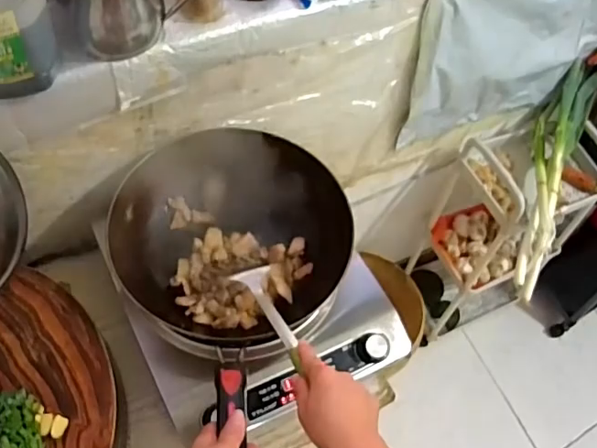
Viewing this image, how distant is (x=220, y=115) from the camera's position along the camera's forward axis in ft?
2.624

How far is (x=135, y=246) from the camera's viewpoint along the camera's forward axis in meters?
0.701

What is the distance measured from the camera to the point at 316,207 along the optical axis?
2.573 feet

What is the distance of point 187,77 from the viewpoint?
716mm

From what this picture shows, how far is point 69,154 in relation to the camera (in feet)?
2.338

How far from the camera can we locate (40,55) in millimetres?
568

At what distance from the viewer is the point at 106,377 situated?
666 mm

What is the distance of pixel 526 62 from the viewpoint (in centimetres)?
105.3

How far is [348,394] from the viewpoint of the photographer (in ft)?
1.719
